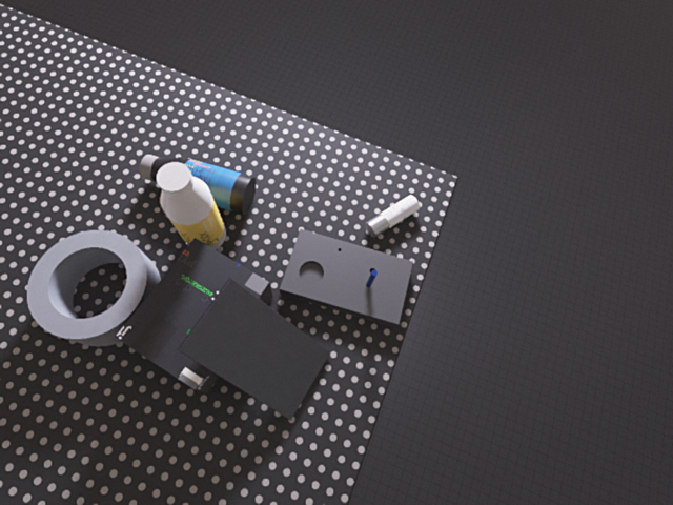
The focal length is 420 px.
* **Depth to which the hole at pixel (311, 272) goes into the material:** 0.006 m
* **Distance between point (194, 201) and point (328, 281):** 0.168 m
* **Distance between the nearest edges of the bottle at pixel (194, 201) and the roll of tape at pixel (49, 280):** 0.043 m
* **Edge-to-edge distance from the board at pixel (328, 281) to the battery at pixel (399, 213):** 0.021 m
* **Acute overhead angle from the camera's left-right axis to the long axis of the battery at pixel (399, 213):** 35°
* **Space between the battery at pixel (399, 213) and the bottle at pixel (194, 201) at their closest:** 0.169 m
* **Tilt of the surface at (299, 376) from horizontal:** 33°
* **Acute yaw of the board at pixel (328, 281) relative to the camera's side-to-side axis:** 16°
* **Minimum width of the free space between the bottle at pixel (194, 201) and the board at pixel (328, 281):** 0.085 m
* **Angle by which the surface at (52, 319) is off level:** 0°
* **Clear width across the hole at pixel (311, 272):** 0.028 m
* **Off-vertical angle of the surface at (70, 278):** 0°
